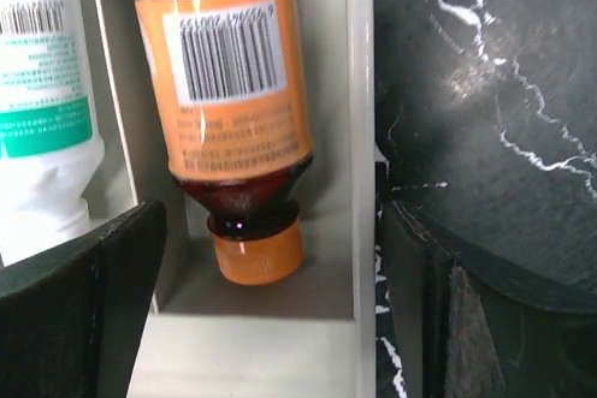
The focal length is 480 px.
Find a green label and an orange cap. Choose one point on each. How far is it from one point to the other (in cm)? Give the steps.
Green label: pixel (28, 132), depth ≈ 13.3 cm
Orange cap: pixel (250, 262), depth ≈ 14.0 cm
Difference in the image plane ≈ 7.3 cm
Depth difference = 14.0 − 13.3 = 0.7 cm
Total distance = √(difference in the image plane² + depth difference²) = √(7.3² + 0.7²) = 7.3 cm
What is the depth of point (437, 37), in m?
0.15
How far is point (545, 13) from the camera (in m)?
0.14
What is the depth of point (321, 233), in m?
0.18
